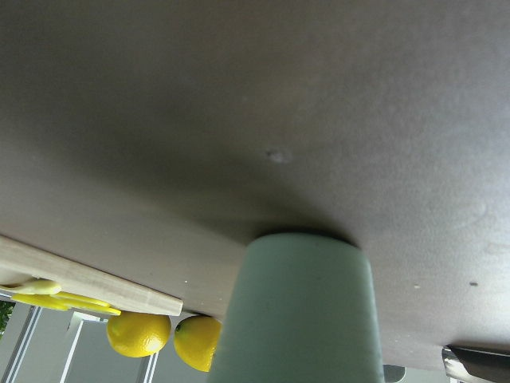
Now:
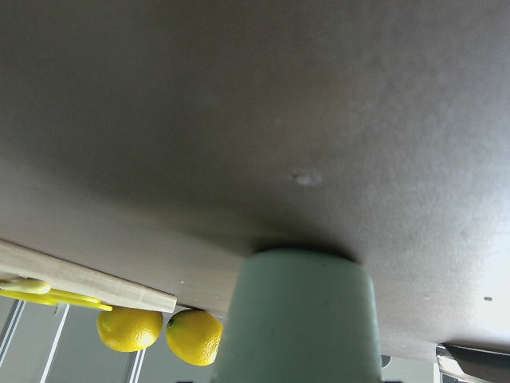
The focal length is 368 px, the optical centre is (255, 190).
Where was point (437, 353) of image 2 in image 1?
[444, 357]
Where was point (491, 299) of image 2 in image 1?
[476, 284]
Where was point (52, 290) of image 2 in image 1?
[63, 292]
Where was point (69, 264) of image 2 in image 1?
[79, 265]
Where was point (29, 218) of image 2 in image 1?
[40, 213]
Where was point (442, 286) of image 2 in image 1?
[427, 271]
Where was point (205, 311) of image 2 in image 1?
[211, 317]
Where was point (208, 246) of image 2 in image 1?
[204, 237]
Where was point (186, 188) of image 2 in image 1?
[177, 172]
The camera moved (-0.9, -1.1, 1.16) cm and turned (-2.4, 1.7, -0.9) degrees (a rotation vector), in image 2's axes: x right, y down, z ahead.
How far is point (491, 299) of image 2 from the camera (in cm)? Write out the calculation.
Same point in image 1: (476, 284)
Lens distortion: small
With the camera's turn undone = (476, 284) rotated by (2.4, -1.7, 0.9) degrees = (458, 270)
Disparity in x = 458 - 491 = -33 px
Pixels from centre = 458 - 255 = 203 px
Depth = (focal length · move right - pixels from centre · move ahead) / disparity = (368 · (-0.9) - 203 · 1.16) / (-33) = (-331.2 - 235.48) / (-33) = -566.68 / (-33) = 17.2 cm
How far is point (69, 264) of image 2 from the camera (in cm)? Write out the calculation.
Same point in image 1: (79, 265)
Lens distortion: small
With the camera's turn undone = (79, 265) rotated by (2.4, -1.7, 0.9) degrees = (66, 247)
Disparity in y = 247 - 264 = -17 px
Pixels from centre = 247 - 190 = 57 px
Depth = (focal length · move down - pixels from centre · move ahead) / disparity = (368 · (-1.1) - 57 · 1.16) / (-17) = (-404.8 - 66.12) / (-17) = -470.92 / (-17) = 27.7 cm
